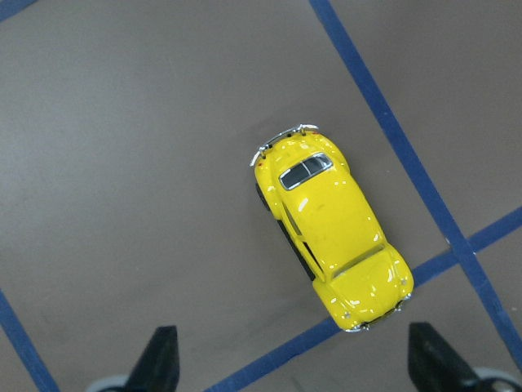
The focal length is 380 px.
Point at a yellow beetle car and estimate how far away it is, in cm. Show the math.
Pixel: (361, 278)
Opposite edges: (277, 134), (383, 315)
Apparent size = √((383 − 277)² + (315 − 134)²) = 210 px
True size ≈ 11.2 cm
Depth = focal length × true size / apparent size = 380 × 11.2 / 210 = 20.3 cm
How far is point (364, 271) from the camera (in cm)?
18.7
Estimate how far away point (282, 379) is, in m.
0.213
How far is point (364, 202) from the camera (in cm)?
18.3
